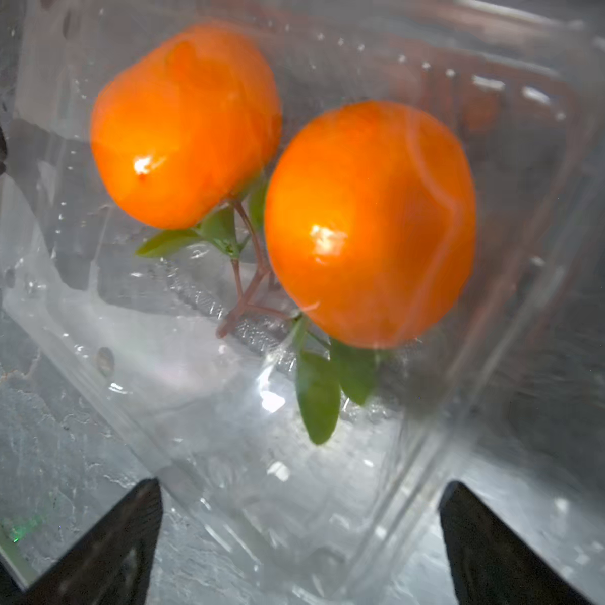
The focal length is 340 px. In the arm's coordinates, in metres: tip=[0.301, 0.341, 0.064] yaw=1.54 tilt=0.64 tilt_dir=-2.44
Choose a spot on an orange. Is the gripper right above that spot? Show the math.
Orange: at (184, 133)
Spot straight below the gripper: (363, 434)
Error right in the image ≈ -0.037 m
Error up in the image ≈ 0.099 m
Image right, in the arm's axes = (cos(yaw), sin(yaw)) = (cos(1.54), sin(1.54)) = (0.031, 1.000)
Image up, in the arm's axes = (-sin(yaw), cos(yaw)) = (-1.000, 0.031)
Move = error right × image right + error up × image up = -0.037 × (0.031, 1.000) + 0.099 × (-1.000, 0.031) = (-0.100, -0.034) m
New position = tip + move = (0.301, 0.341) + (-0.100, -0.034) = (0.201, 0.307) m
Length of the move = √((-0.100)² + (-0.034)²) = 0.106 m
Lined up (within 0.02 m)? 0.106 ≥ 0.02, so no
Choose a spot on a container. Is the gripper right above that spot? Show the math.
Container: at (312, 513)
Spot straight below the gripper: (363, 434)
Error right in the image ≈ -0.024 m
Error up in the image ≈ -0.038 m
Image right, in the arm's axes = (cos(yaw), sin(yaw)) = (cos(1.54), sin(1.54)) = (0.031, 1.000)
Image up, in the arm's axes = (-sin(yaw), cos(yaw)) = (-1.000, 0.031)
Move = error right × image right + error up × image up = -0.024 × (0.031, 1.000) + (-0.038) × (-1.000, 0.031) = (0.037, -0.025) m
New position = tip + move = (0.301, 0.341) + (0.037, -0.025) = (0.338, 0.316) m
Length of the move = √(0.037² + (-0.025)²) = 0.045 m
Lined up (within 0.02 m)? 0.045 ≥ 0.02, so no
